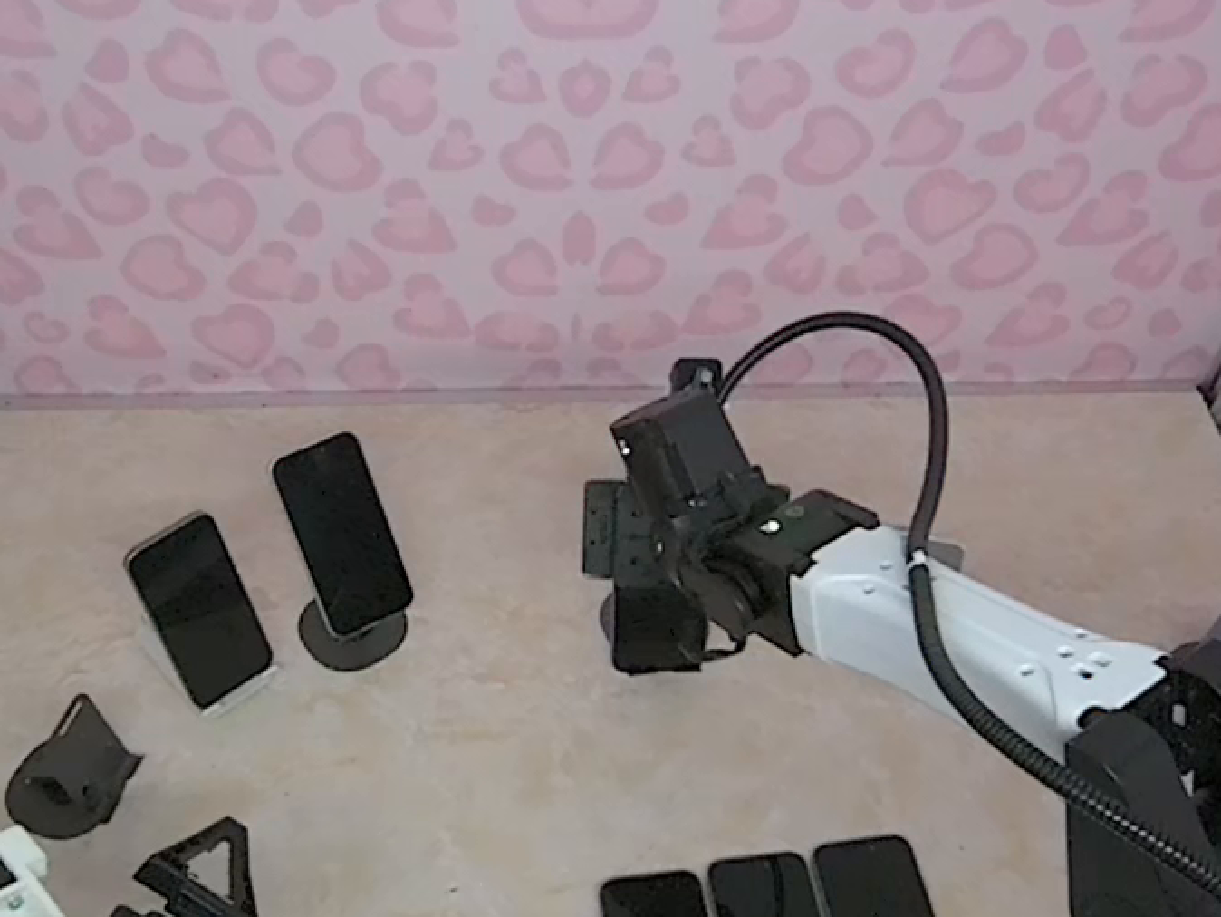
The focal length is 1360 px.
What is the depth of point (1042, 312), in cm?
120.6
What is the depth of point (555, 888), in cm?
93.5
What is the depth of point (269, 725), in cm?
102.3
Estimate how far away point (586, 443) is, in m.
1.20
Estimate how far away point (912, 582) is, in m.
0.63
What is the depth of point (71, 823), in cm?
94.7
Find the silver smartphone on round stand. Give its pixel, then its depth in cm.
(345, 539), 98.7 cm
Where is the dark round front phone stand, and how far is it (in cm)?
(71, 785), 92.2 cm
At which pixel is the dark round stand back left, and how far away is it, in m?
(354, 649), 1.049 m
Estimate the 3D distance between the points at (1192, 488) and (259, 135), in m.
0.84
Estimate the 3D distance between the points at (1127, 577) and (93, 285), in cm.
90.1
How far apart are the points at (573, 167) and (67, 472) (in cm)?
50.7
